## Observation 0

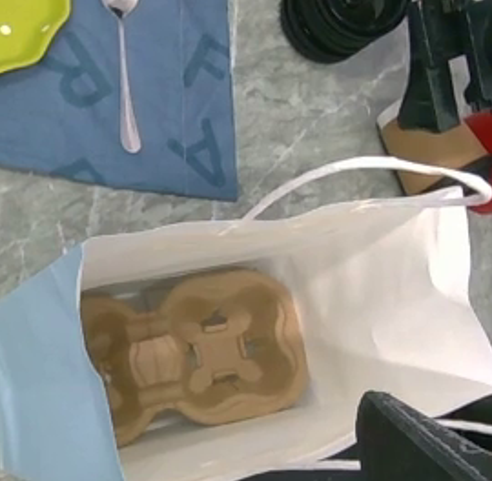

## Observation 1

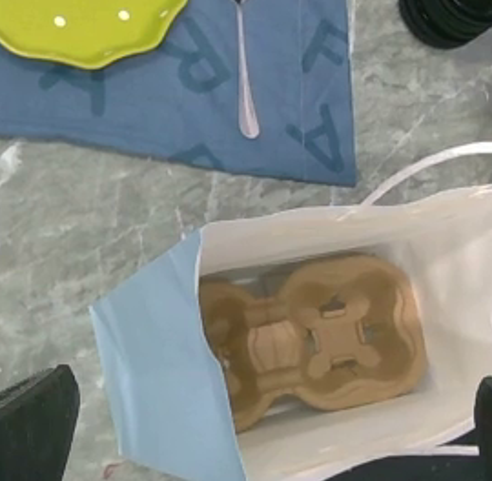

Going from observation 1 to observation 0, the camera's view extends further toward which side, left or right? right
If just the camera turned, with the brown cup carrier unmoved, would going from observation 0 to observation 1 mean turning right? no
